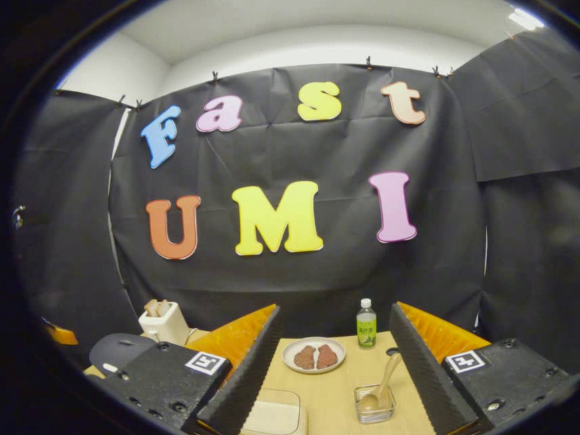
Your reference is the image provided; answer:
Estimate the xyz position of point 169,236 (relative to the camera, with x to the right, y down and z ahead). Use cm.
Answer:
(-57.0, 9.1, 89.7)

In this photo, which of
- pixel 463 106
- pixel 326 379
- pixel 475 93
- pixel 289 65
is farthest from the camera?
pixel 289 65

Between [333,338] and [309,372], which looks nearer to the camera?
[309,372]

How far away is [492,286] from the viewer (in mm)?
595

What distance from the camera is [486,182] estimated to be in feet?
2.21

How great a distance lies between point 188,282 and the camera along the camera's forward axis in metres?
0.88

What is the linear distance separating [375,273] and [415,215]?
314mm

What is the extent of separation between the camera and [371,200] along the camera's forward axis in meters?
0.81

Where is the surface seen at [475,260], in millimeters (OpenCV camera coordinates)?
(820, 221, 696)

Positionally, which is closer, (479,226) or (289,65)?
(479,226)

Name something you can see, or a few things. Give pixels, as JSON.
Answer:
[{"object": "chopstick holder", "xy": [375, 403]}]

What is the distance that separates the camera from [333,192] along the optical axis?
2.775 ft

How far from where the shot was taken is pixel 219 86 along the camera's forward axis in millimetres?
943

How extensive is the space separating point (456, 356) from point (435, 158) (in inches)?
39.07

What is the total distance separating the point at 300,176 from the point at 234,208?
31.1cm

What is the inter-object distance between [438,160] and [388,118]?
32.2 centimetres

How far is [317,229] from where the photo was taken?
33.15 inches

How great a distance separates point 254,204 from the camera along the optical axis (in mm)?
885
